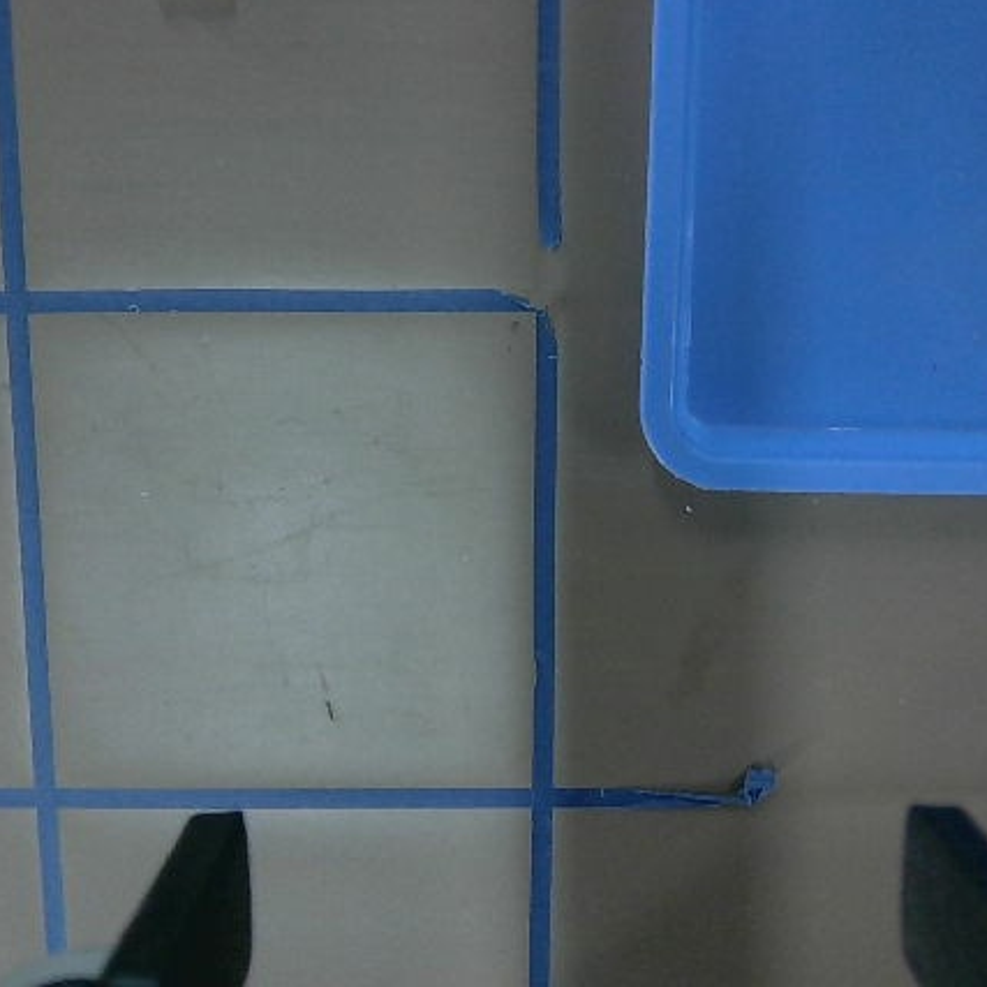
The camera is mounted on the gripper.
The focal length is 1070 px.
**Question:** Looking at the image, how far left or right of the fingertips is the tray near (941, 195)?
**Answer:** 18.5 cm right to line up with the tray near (941, 195).

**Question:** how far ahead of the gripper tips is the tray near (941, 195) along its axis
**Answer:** About 33.1 cm.

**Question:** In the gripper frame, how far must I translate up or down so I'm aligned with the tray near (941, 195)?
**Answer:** You need 13.1 cm up.

